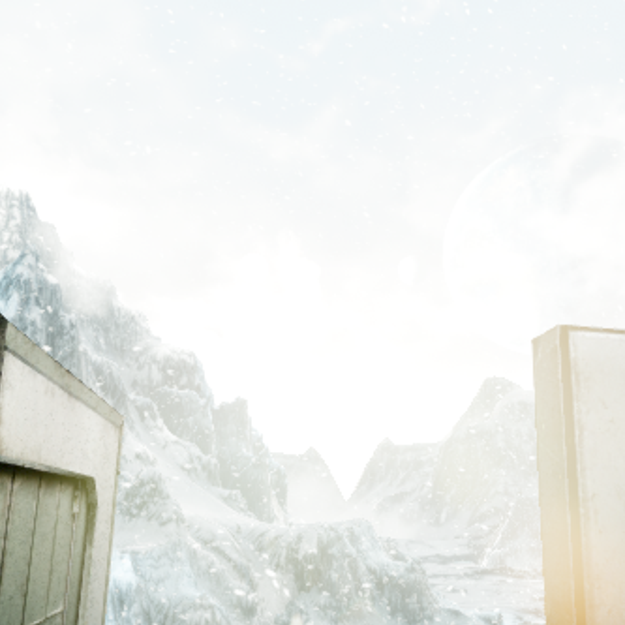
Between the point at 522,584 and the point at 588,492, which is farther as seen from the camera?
the point at 522,584

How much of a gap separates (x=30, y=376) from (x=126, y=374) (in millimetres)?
47744

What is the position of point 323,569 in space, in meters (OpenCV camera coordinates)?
(0.58, 12.28, 27.21)

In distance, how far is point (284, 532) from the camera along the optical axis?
96.0 feet

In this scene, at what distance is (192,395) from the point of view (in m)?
46.3

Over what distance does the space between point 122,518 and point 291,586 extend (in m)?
8.08

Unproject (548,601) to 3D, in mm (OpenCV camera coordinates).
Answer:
(564, 691, 1304)

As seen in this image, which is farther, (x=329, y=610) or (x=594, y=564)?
(x=329, y=610)

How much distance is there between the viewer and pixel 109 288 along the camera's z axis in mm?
52073

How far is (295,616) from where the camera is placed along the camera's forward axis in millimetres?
24963

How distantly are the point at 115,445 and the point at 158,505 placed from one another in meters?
25.6

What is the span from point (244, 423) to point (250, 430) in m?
1.87

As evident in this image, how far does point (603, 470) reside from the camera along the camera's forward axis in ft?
4.26

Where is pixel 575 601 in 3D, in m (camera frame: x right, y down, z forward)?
(0.58, 0.64, 1.20)

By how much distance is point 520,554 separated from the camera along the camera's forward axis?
5586 centimetres

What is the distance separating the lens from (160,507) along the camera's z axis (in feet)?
86.5

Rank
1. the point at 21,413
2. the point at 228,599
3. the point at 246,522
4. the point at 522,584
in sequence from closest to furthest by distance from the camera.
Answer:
the point at 21,413 < the point at 228,599 < the point at 246,522 < the point at 522,584

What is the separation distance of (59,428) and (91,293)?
50731 mm

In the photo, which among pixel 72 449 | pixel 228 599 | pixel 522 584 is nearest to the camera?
pixel 72 449

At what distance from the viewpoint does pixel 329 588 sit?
26255 millimetres

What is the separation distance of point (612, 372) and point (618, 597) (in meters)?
0.52

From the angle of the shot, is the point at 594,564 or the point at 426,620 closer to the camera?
the point at 594,564

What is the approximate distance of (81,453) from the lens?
2217 mm
